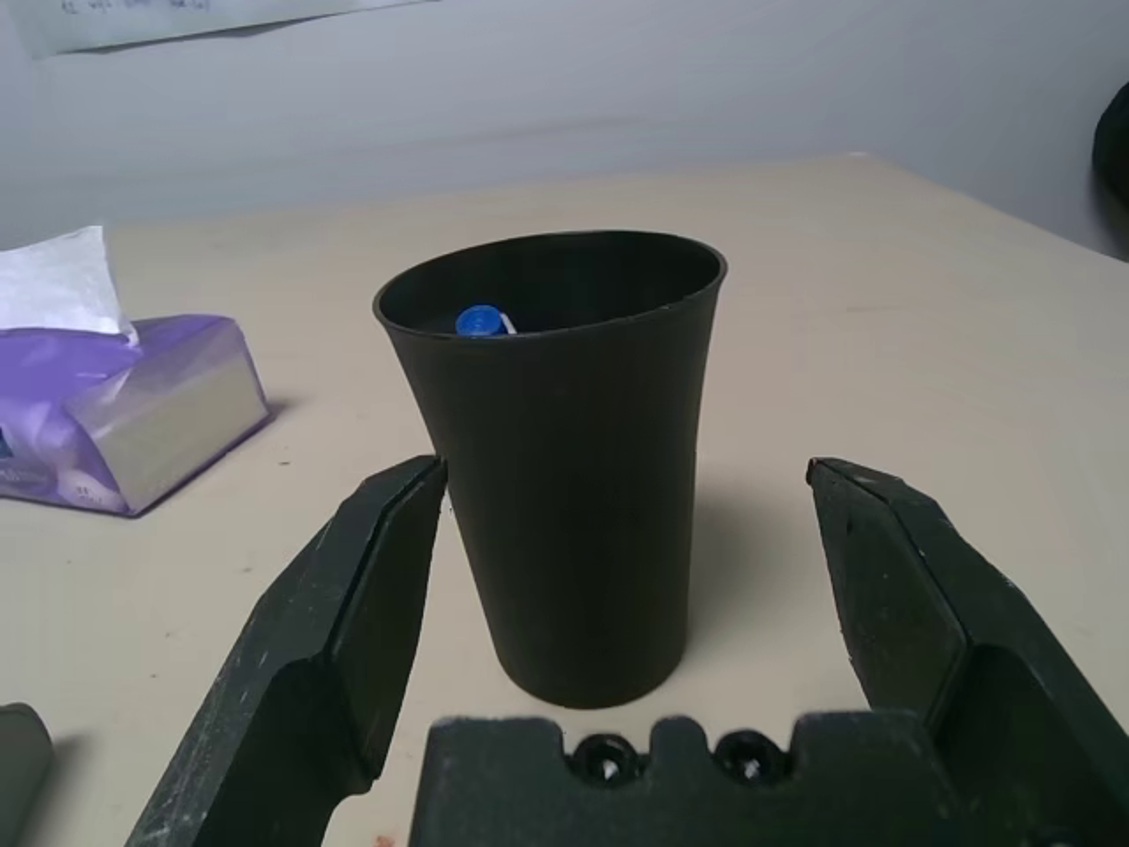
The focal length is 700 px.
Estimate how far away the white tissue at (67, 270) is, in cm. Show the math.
Physical size ≈ 4.5 cm
Edges: (67, 235), (67, 329)
Size in the image = 329 − 235 = 94 px
Depth = focal length × physical size ÷ size in the image = 700 × 4.5 ÷ 94 = 33.5 cm
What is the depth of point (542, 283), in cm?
20.7
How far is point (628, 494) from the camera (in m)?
0.165
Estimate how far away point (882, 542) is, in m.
0.097
